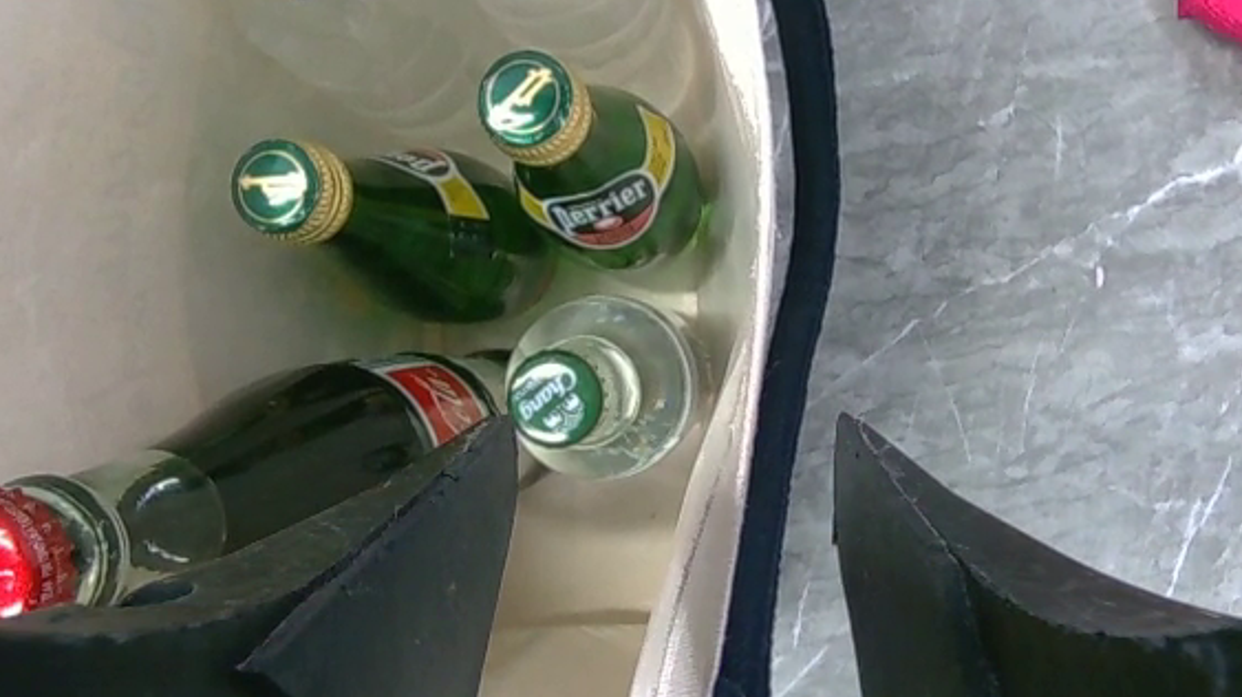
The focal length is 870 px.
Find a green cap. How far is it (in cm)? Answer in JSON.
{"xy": [554, 391], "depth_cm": 23.9}
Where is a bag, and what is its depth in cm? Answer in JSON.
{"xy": [170, 78], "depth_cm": 23.7}
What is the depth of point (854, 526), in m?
0.125
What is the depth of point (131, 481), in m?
0.157
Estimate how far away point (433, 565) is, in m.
0.104
